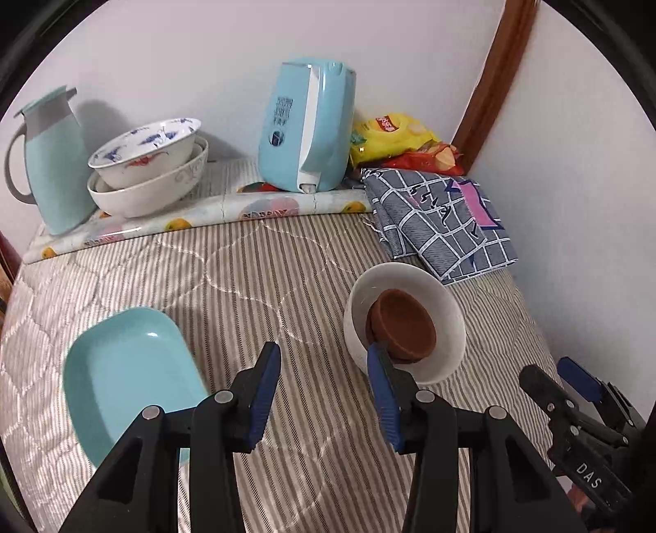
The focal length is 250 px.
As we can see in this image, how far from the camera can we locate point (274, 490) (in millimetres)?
157

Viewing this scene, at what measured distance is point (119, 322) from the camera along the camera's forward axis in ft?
0.572

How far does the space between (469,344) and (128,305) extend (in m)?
0.413

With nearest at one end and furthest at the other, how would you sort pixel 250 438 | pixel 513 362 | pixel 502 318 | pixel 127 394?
pixel 250 438
pixel 127 394
pixel 513 362
pixel 502 318

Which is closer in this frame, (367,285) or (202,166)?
(367,285)

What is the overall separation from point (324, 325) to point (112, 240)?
30.6cm

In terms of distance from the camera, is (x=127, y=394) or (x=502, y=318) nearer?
(x=127, y=394)

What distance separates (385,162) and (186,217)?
1.128 feet

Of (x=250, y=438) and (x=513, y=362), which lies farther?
(x=513, y=362)

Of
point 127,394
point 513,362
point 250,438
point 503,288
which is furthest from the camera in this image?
point 503,288

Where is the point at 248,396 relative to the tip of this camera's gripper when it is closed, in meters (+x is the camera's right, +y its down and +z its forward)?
(-0.025, 0.003, -0.054)

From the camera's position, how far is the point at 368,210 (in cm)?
36.1

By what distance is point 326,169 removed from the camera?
0.337 meters

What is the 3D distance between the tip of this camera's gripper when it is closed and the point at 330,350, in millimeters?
116

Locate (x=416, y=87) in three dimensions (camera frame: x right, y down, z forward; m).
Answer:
(0.196, -0.419, 0.386)

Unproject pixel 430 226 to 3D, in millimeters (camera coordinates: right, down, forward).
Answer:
(133, -73, 290)

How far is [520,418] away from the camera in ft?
0.740

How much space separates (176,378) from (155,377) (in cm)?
2.3

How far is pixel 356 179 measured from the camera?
15.83 inches

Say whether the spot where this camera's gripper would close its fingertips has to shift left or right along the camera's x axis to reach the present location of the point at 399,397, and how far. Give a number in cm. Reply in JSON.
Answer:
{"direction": "right", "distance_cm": 2.5}

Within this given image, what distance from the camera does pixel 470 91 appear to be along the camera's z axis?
15.61 inches

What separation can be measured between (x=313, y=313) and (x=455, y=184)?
1.041ft

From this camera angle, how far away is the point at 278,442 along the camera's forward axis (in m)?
0.183

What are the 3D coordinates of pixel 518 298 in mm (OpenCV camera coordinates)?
(352, 24, 356)

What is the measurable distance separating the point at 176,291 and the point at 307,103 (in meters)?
0.274

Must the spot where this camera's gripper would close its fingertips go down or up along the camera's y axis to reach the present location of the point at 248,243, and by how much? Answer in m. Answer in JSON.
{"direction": "up", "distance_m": 0.086}

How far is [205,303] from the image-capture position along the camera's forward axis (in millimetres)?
244
